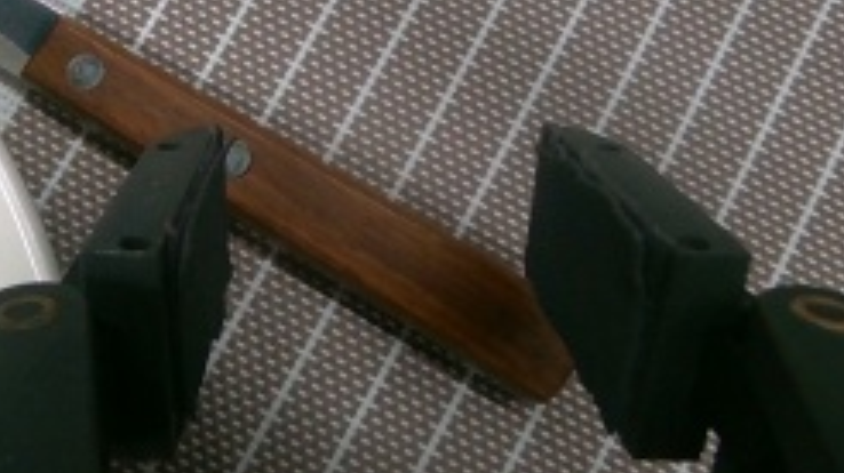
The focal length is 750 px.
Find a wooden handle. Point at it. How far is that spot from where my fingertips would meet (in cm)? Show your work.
Where the fingertips would meet: at (380, 211), depth ~ 11.2 cm
Wooden handle: at (351, 231), depth ~ 11.7 cm
Forward = object depth - fingertip depth = 11.7 - 11.2 = 0.5 cm
Right of the fingertips ~ -0.4 cm
Down from the fingertips ~ 0.3 cm
Straight-line distance = sqrt(forward**2 + right**2 + down**2) = sqrt(0.5**2 + (-0.4)**2 + 0.3**2) = 0.7 cm
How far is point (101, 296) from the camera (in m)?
0.07
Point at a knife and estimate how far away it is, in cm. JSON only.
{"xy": [430, 279], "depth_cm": 11.6}
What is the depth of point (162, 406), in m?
0.07
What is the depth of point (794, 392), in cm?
5.8
